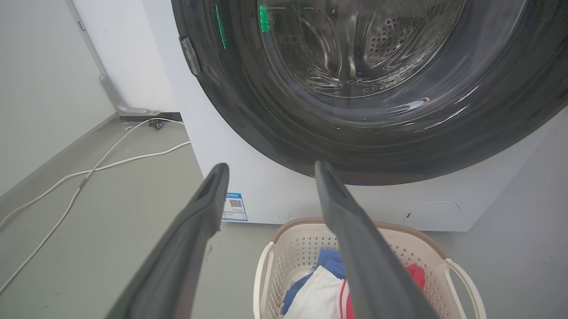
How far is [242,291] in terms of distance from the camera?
45.6 cm

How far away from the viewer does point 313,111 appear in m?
0.348

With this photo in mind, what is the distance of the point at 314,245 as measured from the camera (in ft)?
1.452

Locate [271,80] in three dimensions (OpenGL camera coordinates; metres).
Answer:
(-0.016, 0.104, -0.315)

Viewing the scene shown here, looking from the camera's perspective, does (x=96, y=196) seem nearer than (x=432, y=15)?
No

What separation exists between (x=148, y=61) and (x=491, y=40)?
1095 millimetres

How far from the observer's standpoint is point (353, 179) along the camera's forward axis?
1.160ft

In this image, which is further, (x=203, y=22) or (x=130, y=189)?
(x=130, y=189)

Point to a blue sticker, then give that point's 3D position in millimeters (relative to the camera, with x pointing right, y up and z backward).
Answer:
(234,207), at (-112, -129, -515)

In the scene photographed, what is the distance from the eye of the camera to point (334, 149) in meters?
0.336

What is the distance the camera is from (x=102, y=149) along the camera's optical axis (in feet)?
3.050

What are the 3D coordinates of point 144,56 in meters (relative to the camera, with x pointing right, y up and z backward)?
(-0.583, 0.409, -0.907)

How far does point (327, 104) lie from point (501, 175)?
353 millimetres

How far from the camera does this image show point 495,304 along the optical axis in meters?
0.403

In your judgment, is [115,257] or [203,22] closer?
[203,22]

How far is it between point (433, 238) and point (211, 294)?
0.535 m

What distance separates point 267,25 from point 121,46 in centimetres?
93.0

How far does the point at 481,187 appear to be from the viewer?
1.329 ft

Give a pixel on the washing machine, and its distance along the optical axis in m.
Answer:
(275, 200), 0.485 m
